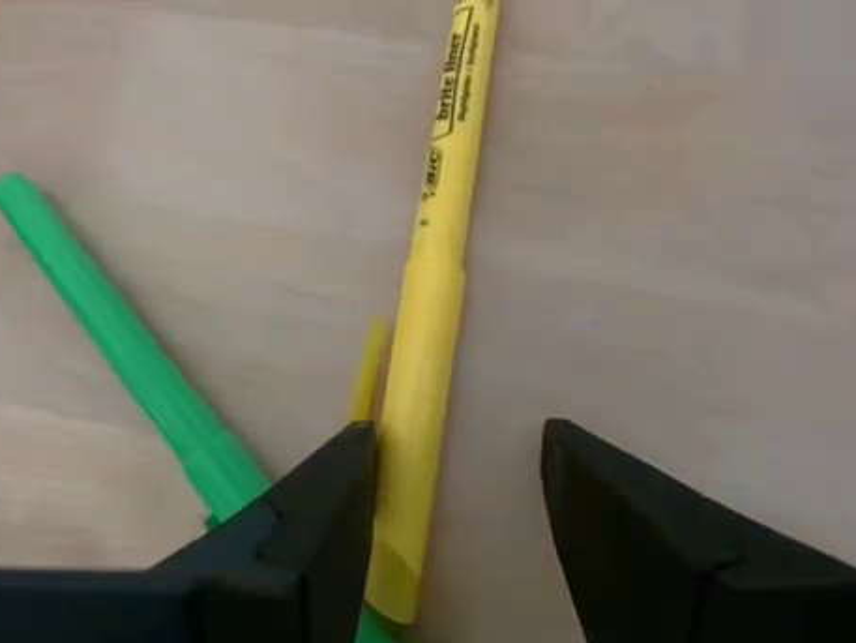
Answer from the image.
Prompt: How much lateral travel brings the tool tip in line with the green marker at (130,351)? Round it.
Response: 6 centimeters to the left.

Prompt: Tell me the horizontal and vertical moves to align the end effector with the yellow marker at (426,321). Round it.
Response: 0 centimeters to the left, 2 centimeters up.

Prompt: Suppose you drive the end effector forward by 2 centimeters. Would you still come up short of the yellow marker at (426,321)? Reply YES or NO.
Response: NO.

Prompt: Project the fingertip-to-green marker at (130,351) vector onto the approach axis: how long is it? Round it.
Response: 1 centimeter.

